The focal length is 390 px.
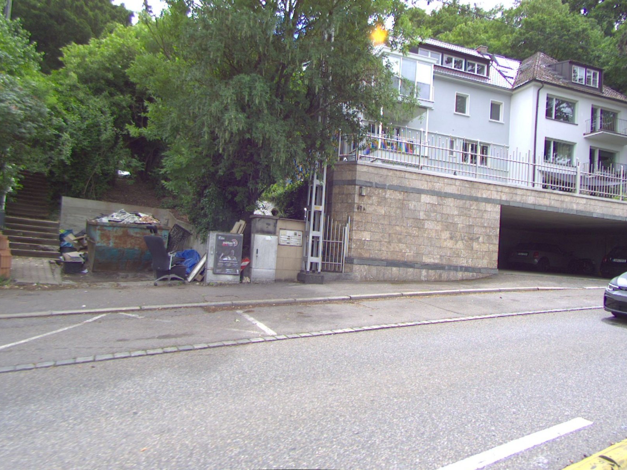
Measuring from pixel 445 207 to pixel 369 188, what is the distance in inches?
106

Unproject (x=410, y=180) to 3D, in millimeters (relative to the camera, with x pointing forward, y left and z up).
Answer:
(11946, -2976, 1599)

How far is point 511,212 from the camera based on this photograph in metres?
16.0

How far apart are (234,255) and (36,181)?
11.9 m

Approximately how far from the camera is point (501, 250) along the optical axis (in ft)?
74.4

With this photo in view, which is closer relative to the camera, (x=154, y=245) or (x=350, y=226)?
(x=154, y=245)

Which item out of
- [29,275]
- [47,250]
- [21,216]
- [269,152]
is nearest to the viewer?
[269,152]

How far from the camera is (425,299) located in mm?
8730

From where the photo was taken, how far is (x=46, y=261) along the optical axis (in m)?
9.82

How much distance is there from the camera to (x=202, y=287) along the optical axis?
812cm

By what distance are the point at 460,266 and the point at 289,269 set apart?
18.8ft

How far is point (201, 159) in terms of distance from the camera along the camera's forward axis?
8926mm

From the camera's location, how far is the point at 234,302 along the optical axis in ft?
23.4

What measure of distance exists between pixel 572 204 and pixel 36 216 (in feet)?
59.6

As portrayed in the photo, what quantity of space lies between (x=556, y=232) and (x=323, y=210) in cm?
1889

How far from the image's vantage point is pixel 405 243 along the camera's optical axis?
39.0ft

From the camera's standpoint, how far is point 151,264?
862cm

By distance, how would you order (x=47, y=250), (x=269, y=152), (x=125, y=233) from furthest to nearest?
(x=47, y=250)
(x=125, y=233)
(x=269, y=152)

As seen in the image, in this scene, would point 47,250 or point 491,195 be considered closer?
point 47,250

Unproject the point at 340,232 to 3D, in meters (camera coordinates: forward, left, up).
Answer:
(11.14, -0.76, 0.08)

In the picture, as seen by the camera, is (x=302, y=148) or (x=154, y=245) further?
(x=302, y=148)

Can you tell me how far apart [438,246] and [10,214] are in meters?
13.2

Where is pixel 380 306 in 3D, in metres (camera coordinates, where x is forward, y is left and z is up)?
(7.71, -1.32, -1.37)
